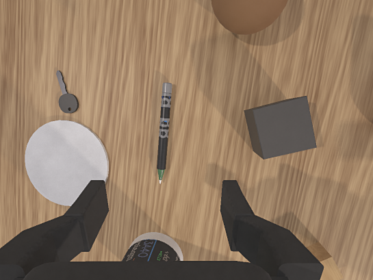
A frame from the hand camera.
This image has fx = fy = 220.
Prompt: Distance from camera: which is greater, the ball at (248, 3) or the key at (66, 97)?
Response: key

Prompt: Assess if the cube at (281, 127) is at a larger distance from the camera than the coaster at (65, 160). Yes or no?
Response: no

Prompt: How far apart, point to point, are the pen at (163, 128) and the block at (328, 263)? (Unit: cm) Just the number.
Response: 21.5

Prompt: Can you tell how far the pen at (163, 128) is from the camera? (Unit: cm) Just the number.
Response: 23.3

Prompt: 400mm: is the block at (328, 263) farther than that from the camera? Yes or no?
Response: no

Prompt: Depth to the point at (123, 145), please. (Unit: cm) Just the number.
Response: 25.0

